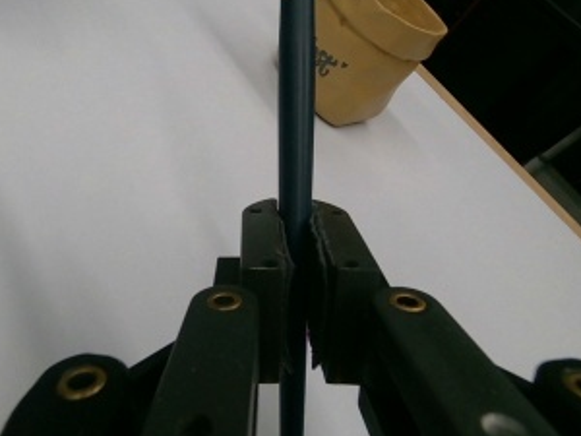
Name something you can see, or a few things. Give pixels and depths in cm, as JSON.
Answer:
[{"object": "dark blue shaft", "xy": [295, 113], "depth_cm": 9.0}]

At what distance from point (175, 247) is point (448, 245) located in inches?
6.94

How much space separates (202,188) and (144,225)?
3.6cm

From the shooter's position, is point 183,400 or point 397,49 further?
point 397,49

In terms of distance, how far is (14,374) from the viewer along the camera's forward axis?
0.11 meters

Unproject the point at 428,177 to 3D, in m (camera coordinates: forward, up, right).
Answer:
(0.307, 0.029, 0.097)

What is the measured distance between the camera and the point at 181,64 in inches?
9.39

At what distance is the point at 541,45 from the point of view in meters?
1.53

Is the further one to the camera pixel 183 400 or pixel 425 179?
pixel 425 179

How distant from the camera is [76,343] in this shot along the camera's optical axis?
0.12m

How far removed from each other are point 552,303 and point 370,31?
0.21 metres

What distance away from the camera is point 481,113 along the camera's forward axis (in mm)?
1674

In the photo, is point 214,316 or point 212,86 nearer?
point 214,316

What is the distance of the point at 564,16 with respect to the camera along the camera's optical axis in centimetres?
95.2

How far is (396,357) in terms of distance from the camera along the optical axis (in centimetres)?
6.1

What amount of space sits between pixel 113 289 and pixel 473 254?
22.2cm

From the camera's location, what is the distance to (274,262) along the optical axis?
76 millimetres

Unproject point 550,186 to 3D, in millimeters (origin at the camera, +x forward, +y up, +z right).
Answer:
(1531, 107, 898)
